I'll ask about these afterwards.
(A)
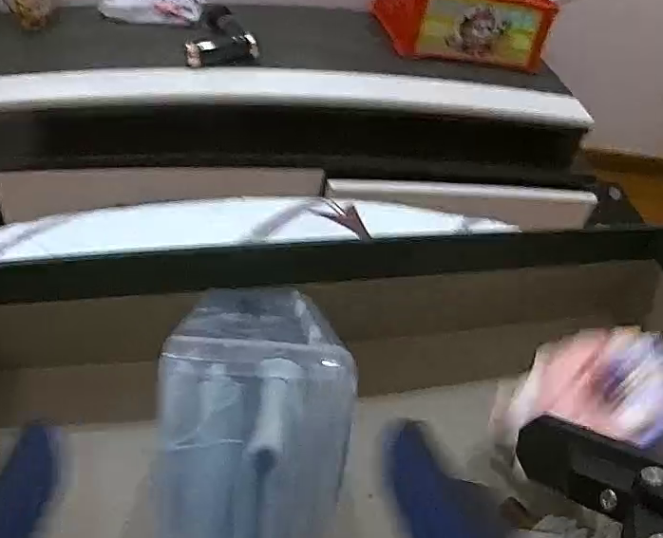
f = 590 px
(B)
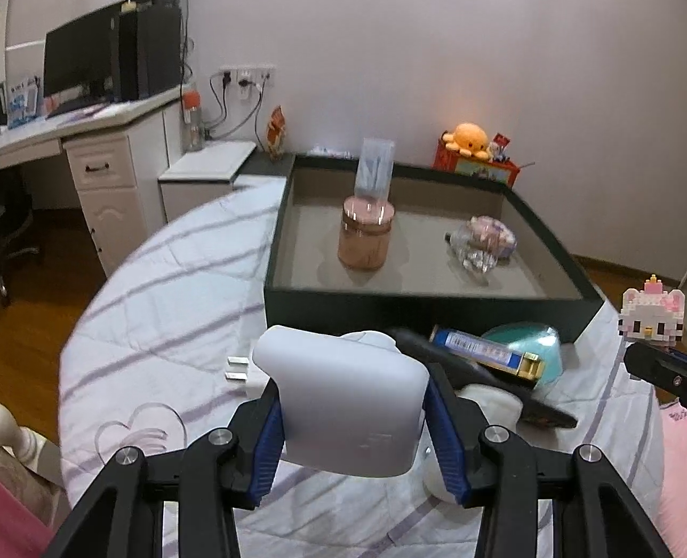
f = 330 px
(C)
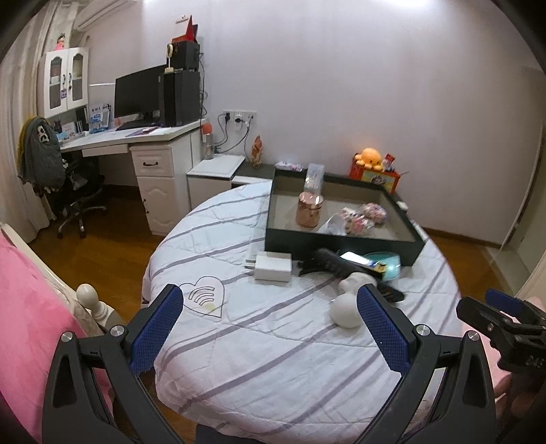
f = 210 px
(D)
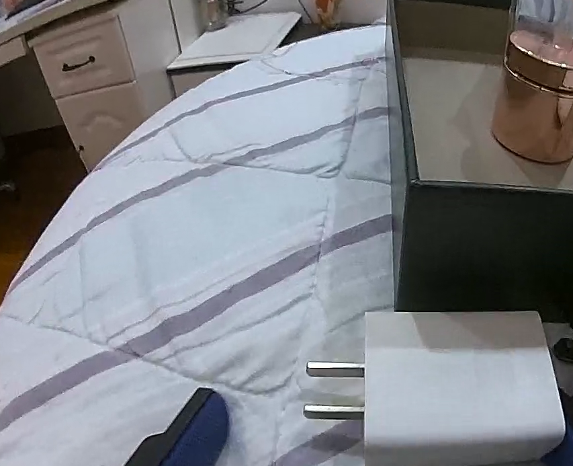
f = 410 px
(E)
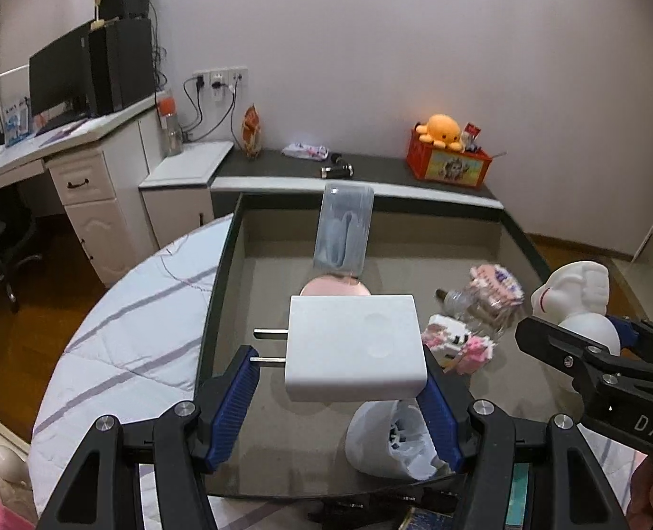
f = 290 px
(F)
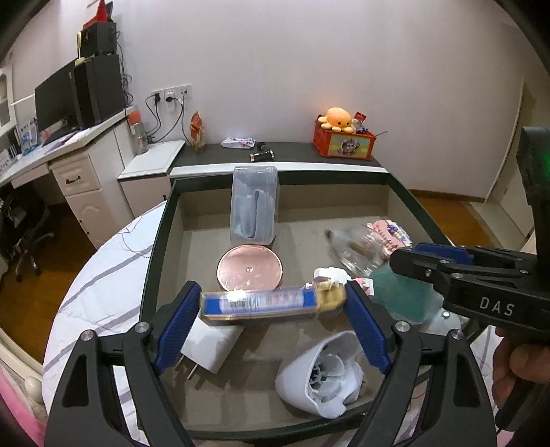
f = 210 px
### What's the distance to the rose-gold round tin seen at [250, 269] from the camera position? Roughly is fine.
About 6 in.

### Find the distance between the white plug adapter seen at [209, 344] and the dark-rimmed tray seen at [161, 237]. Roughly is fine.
~4 in

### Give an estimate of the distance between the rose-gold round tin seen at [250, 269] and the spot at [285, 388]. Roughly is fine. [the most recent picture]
It comes to 3 in.

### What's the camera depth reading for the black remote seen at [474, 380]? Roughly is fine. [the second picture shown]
About 7 in.

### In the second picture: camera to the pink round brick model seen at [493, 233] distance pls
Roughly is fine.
The depth is 13 in.

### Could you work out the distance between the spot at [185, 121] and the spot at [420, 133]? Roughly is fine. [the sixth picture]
Best guess: 67 in.

